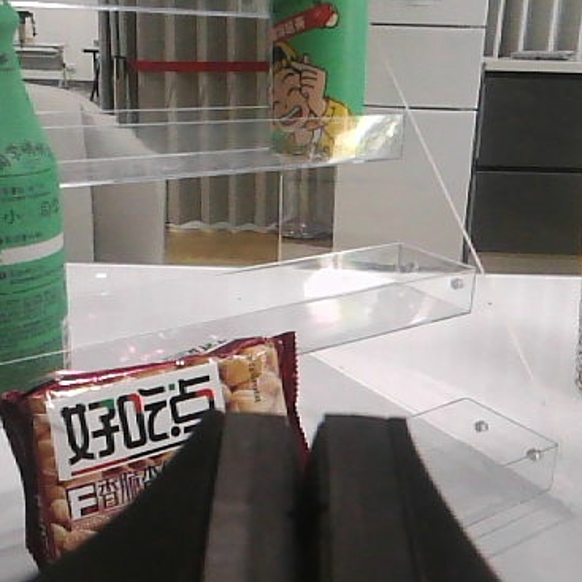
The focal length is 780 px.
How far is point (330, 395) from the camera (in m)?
0.611
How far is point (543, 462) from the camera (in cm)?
49.6
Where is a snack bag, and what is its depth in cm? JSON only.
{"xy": [91, 435], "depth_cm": 32.6}
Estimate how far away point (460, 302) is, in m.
0.508
